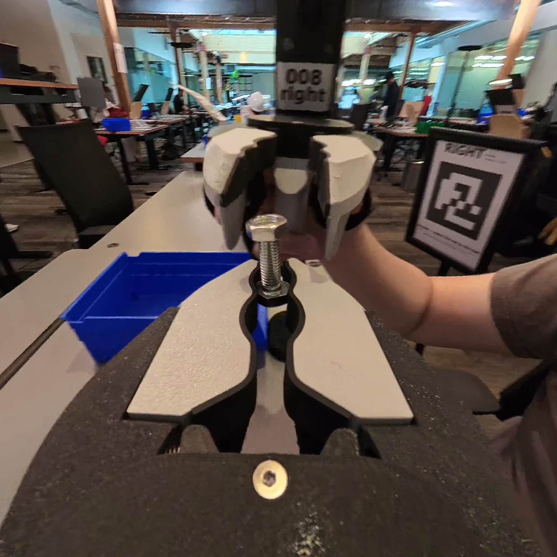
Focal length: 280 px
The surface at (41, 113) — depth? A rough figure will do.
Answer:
It's roughly 248 centimeters from the lens.
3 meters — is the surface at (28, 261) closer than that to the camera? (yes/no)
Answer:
yes
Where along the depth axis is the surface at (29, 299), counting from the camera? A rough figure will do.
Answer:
60 centimeters.
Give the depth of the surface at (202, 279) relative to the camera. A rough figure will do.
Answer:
Looks like 61 centimeters.
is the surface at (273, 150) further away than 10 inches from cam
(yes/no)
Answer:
no
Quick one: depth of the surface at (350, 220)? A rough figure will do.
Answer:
I'd estimate 21 centimeters.
